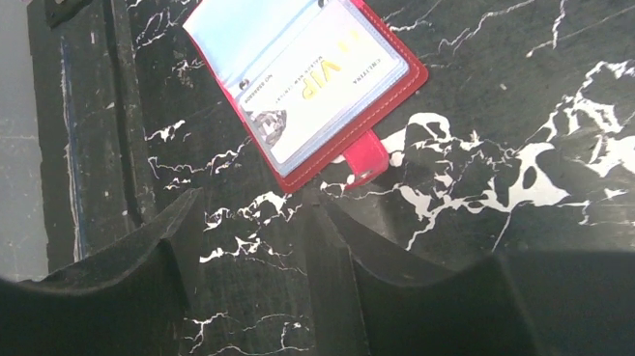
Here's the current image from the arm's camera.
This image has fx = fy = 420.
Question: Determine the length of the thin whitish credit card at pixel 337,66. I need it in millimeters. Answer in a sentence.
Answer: The real-world length of the thin whitish credit card at pixel 337,66 comes to approximately 90mm.

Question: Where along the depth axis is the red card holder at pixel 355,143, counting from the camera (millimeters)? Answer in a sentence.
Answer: In camera coordinates, the red card holder at pixel 355,143 has a depth of 230mm.

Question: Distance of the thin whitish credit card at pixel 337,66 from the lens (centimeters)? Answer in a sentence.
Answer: The thin whitish credit card at pixel 337,66 appears at a camera distance of 23.2cm.

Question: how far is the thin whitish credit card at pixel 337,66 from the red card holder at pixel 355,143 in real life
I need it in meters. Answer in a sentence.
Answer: The 3D distance between the red card holder at pixel 355,143 and the thin whitish credit card at pixel 337,66 comes to 0.044m.

